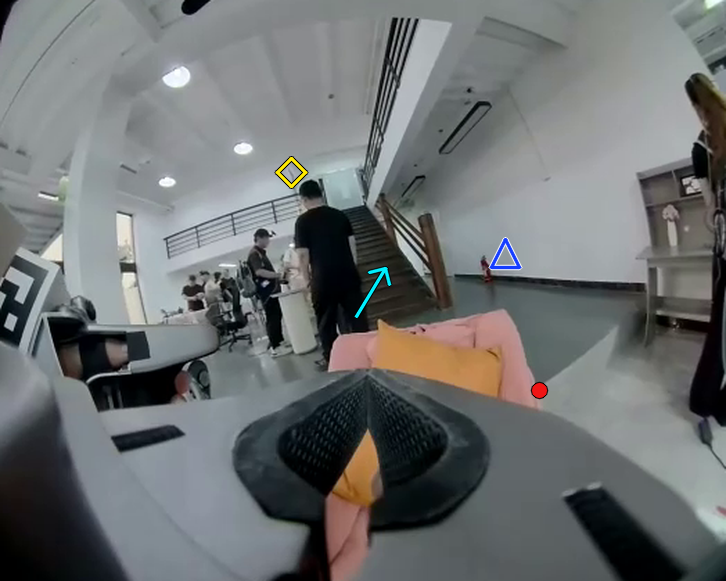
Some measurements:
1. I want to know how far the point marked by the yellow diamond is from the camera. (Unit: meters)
5.73
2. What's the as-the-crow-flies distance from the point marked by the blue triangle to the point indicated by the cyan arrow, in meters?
1.92
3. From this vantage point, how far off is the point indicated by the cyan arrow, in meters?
3.47
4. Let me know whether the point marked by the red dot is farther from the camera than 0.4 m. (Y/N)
Y
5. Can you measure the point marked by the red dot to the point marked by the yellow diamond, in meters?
7.18
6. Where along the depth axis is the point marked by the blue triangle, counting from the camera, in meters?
2.76
